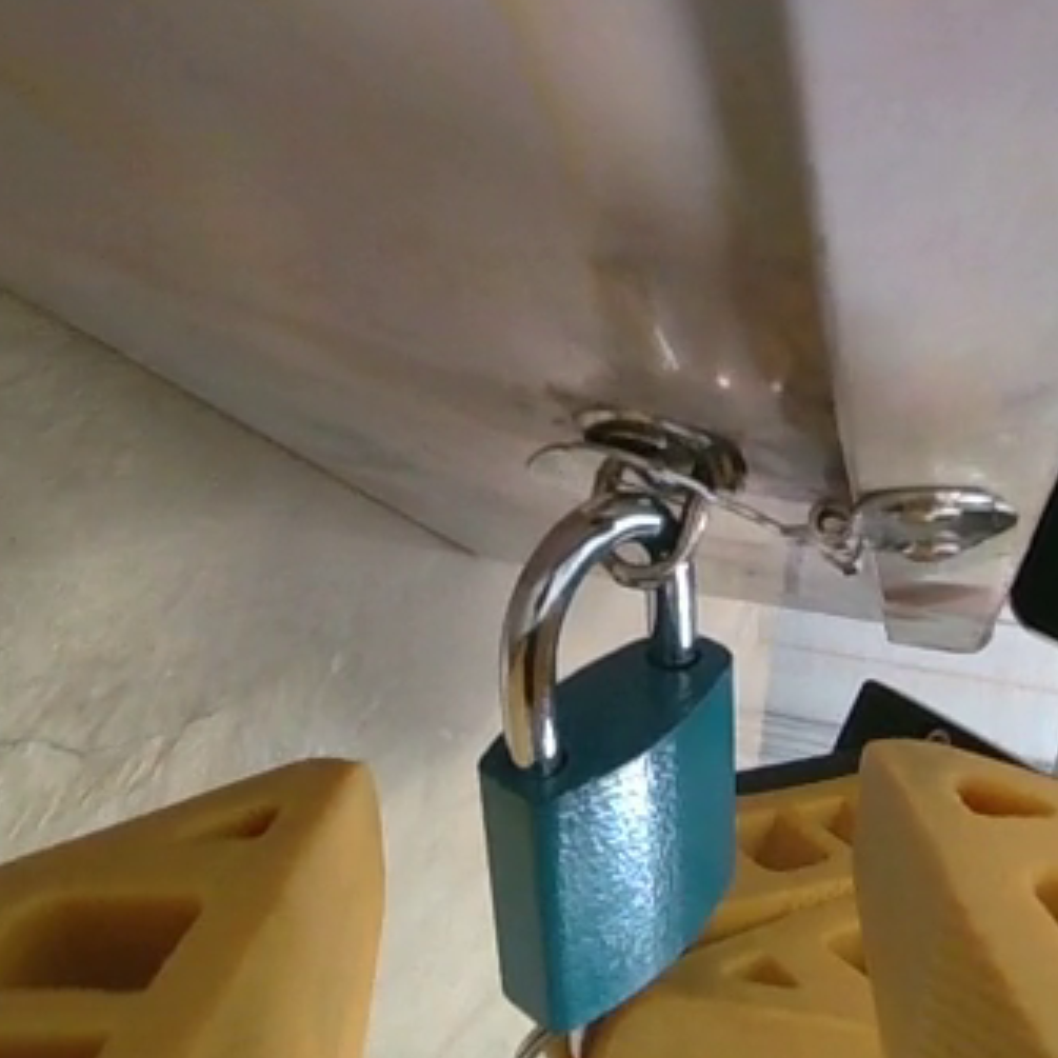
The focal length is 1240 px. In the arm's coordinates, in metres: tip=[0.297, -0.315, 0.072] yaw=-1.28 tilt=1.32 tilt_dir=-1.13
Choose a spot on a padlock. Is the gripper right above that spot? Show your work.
Padlock: at (604, 778)
Spot straight below the gripper: (606, 815)
Offset right in the image ≈ 0.001 m
Offset up in the image ≈ 0.003 m
Image right, in the arm's axes = (cos(yaw), sin(yaw)) = (cos(-1.28), sin(-1.28)) = (0.287, -0.958)
Image up, in the arm's axes = (-sin(yaw), cos(yaw)) = (0.958, 0.287)
Move = offset right × image right + offset up × image up = 0.001 × (0.287, -0.958) + 0.003 × (0.958, 0.287) = (0.003, 0.000) m
Target = tip + move = (0.297, -0.315) + (0.003, 0.000) = (0.300, -0.315) m
Length of the move = √(0.003² + 0.000²) = 0.003 m
Lined up (within 0.02 m)? 0.003 < 0.02, so yes
